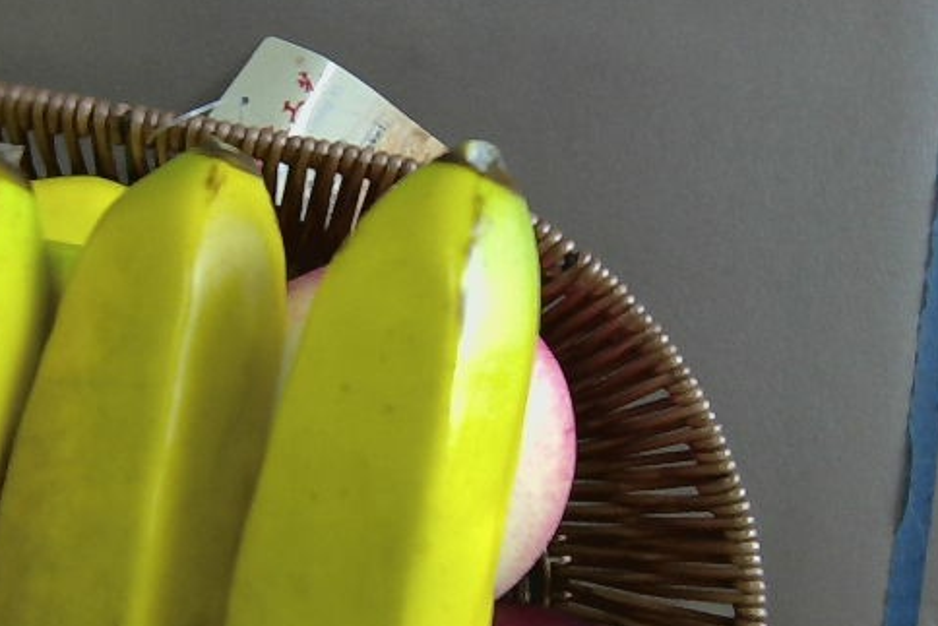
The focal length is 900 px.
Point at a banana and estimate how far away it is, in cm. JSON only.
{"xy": [150, 406], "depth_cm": 14.1}
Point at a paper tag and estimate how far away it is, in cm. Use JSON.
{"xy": [291, 90], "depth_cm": 23.9}
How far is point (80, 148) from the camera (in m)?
0.21
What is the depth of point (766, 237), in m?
0.25
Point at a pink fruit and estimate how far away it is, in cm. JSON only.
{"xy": [545, 458], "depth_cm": 17.7}
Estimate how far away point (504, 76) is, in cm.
24.8
